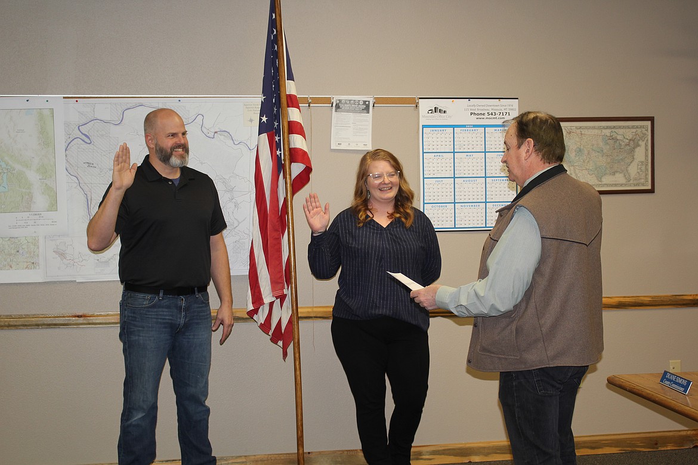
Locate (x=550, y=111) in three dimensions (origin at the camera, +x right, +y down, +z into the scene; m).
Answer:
(1.19, -0.72, 3.10)

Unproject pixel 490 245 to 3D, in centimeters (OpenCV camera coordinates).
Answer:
(50, 5, 185)

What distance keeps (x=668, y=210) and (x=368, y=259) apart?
201 centimetres

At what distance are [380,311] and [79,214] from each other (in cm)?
175

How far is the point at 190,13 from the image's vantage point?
2.88m

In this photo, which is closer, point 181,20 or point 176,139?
point 176,139

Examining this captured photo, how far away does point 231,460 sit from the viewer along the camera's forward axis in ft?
9.70

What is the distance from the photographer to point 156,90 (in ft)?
9.45

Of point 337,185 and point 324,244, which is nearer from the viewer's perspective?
point 324,244

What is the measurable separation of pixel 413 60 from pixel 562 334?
6.19 ft

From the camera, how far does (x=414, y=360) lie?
2.39 meters

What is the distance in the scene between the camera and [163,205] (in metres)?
2.34

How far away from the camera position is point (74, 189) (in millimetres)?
2863

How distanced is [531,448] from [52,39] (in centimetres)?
299

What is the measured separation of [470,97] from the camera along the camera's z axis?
3055mm

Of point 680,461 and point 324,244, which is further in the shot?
point 680,461

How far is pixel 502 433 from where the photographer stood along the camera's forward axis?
10.2 ft

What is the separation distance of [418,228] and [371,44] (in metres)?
1.14

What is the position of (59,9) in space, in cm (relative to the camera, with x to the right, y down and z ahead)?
(-155, -119, 281)

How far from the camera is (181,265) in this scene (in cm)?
234

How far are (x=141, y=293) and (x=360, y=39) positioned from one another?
1.80 meters
